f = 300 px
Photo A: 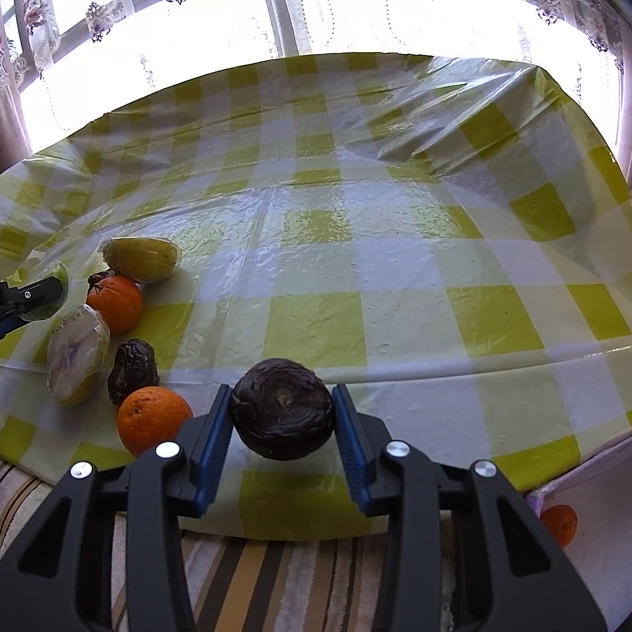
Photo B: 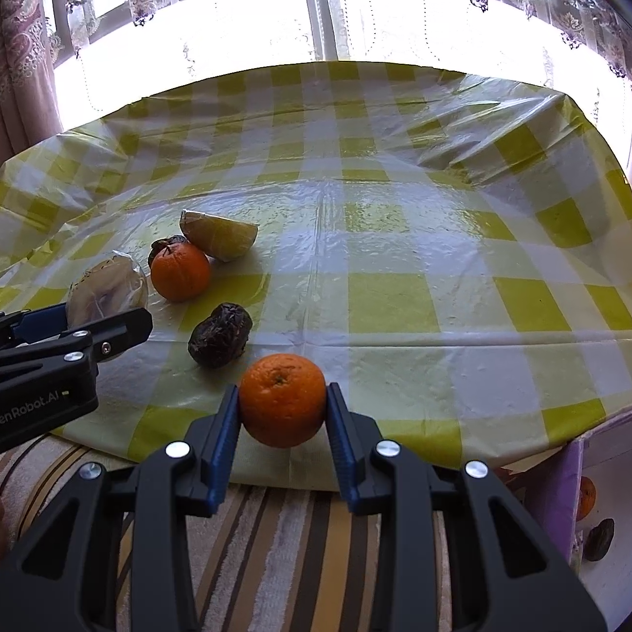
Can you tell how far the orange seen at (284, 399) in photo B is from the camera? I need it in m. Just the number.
0.104
